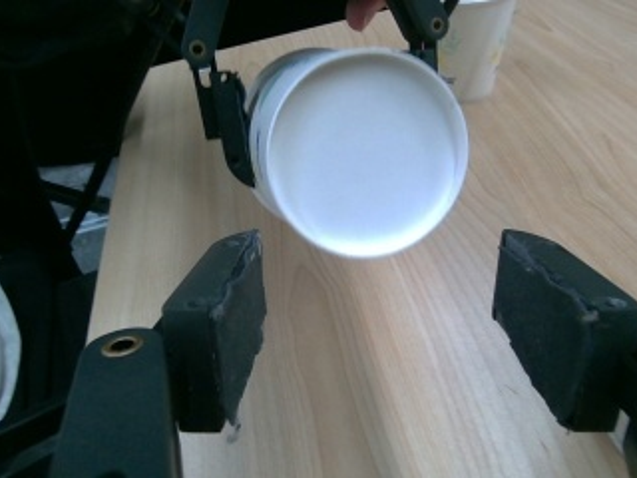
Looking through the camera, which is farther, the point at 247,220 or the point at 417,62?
the point at 247,220

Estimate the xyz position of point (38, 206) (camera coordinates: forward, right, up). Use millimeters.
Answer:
(427, -265, 31)

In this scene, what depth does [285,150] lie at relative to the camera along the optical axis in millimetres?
113

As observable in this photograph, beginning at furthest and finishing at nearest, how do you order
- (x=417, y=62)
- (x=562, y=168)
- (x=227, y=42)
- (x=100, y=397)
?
(x=227, y=42), (x=562, y=168), (x=417, y=62), (x=100, y=397)

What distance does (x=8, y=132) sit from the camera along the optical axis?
390 millimetres

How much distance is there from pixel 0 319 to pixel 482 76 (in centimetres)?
36.5

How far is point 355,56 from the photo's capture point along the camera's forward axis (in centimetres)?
10.8

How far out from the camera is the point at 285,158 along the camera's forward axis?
0.113 metres

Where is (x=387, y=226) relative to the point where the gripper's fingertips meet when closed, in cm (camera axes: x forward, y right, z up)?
(0.9, 0.3, 1.0)

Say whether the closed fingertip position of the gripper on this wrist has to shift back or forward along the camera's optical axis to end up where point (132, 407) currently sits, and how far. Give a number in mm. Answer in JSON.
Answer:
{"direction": "back", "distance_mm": 52}

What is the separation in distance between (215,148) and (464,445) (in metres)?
0.277

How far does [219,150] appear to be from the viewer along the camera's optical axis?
35.1 cm

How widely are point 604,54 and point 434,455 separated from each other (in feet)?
1.174

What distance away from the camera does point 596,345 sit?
68 millimetres

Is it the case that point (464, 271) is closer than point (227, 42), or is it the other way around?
point (464, 271)

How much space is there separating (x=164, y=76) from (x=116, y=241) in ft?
0.751

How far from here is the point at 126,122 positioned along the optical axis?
39.7cm

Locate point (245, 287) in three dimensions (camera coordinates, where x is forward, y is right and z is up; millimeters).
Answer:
(88, -14, -10)

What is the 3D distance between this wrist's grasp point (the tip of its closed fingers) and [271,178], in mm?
36

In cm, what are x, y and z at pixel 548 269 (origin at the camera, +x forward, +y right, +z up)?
(7.9, 4.4, -0.6)

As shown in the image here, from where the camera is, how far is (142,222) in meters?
0.309

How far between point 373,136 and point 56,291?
0.995 feet

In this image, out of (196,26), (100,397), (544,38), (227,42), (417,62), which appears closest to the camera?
(100,397)

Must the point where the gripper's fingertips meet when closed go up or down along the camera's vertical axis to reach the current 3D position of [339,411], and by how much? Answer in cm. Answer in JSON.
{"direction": "down", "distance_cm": 7.3}

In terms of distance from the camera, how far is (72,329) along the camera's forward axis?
0.986ft

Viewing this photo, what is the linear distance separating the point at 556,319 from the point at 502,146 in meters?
0.250

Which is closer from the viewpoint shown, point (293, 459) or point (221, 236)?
point (293, 459)
